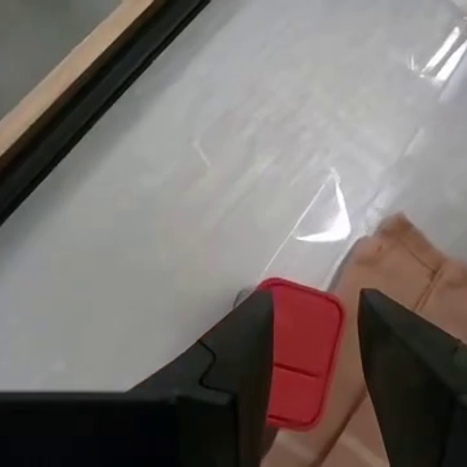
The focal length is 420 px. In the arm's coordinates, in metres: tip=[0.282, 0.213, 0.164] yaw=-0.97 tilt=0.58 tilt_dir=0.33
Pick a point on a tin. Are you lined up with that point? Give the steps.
Tin: at (299, 352)
Going straight down, the gripper lands at: (252, 321)
Error right in the image: about 0.014 m
Error up in the image: about -0.016 m
Image right, in the arm's axes = (cos(yaw), sin(yaw)) = (cos(-0.97), sin(-0.97)) = (0.565, -0.825)
Image up, in the arm's axes = (-sin(yaw), cos(yaw)) = (0.825, 0.565)
Move = error right * image right + error up * image up = 0.014 * (0.565, -0.825) + (-0.016) * (0.825, 0.565) = (-0.005, -0.021) m
Goal = tip + move = (0.282, 0.213) + (-0.005, -0.021) = (0.277, 0.192) m
Length of the move = sqrt((-0.005)^2 + (-0.021)^2) = 0.022 m
Lined up (within 0.02 m)? 0.022 >= 0.02, so no
